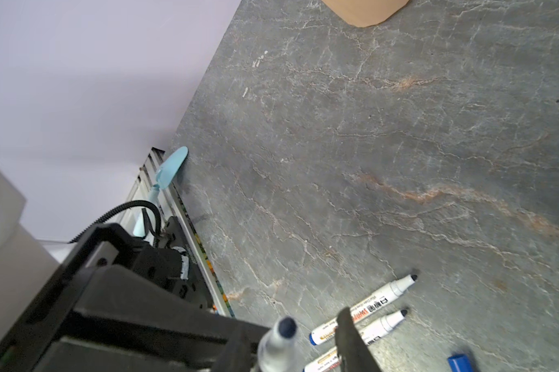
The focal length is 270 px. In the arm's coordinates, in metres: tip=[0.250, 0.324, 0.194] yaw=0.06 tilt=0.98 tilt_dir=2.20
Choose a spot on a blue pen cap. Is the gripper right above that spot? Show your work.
Blue pen cap: at (459, 362)
Spot straight below the gripper: (292, 340)
Gap right in the image ≈ 0.019 m
Gap up in the image ≈ -0.037 m
Image right, in the arm's axes = (cos(yaw), sin(yaw)) = (cos(0.06), sin(0.06)) = (0.998, 0.060)
Image up, in the arm's axes = (-sin(yaw), cos(yaw)) = (-0.060, 0.998)
Move = gap right * image right + gap up * image up = 0.019 * (0.998, 0.060) + (-0.037) * (-0.060, 0.998) = (0.021, -0.036) m
Goal = tip + move = (0.250, 0.324) + (0.021, -0.036) = (0.271, 0.288) m
Length of the move = sqrt(0.021^2 + (-0.036)^2) = 0.042 m
Lined up (within 0.02 m)? 0.042 >= 0.02, so no
